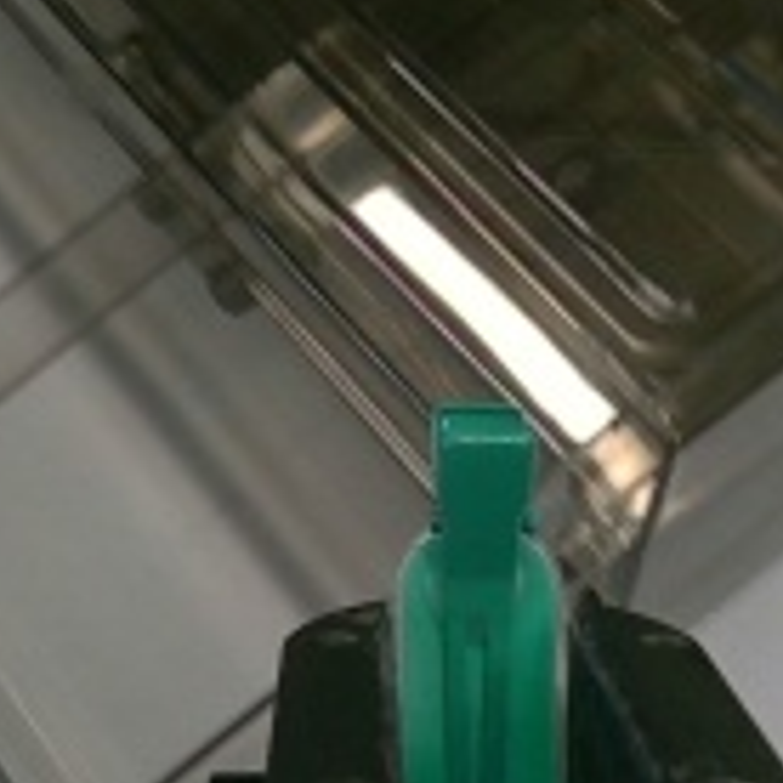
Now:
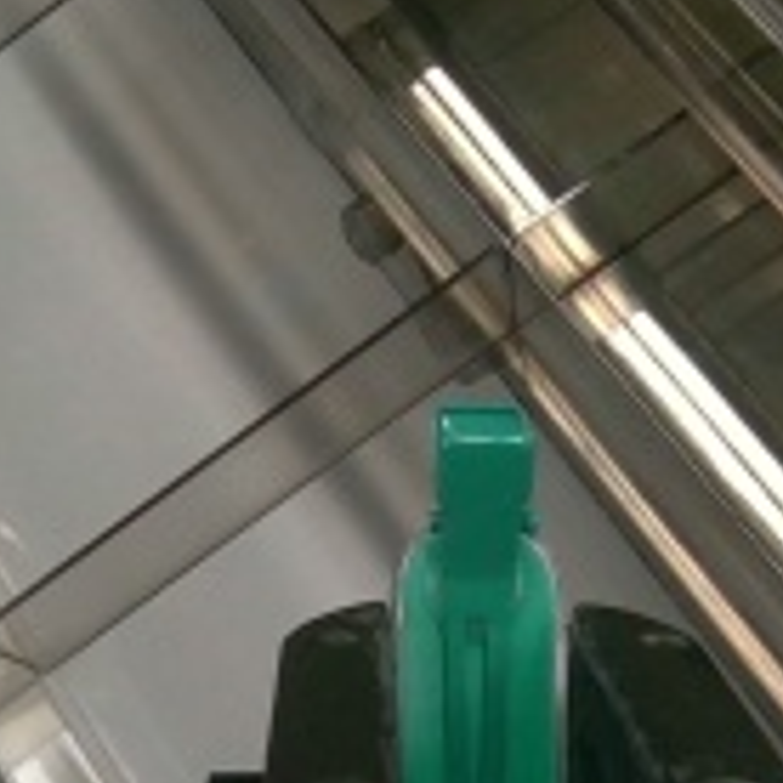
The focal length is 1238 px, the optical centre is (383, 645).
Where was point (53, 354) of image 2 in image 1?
out of view
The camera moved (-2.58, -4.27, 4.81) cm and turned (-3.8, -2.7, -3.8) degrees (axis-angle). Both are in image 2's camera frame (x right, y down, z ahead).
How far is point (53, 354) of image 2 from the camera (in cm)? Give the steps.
In image 1: out of view, so can't triangulate
Estimated depth ≈ 22.4 cm
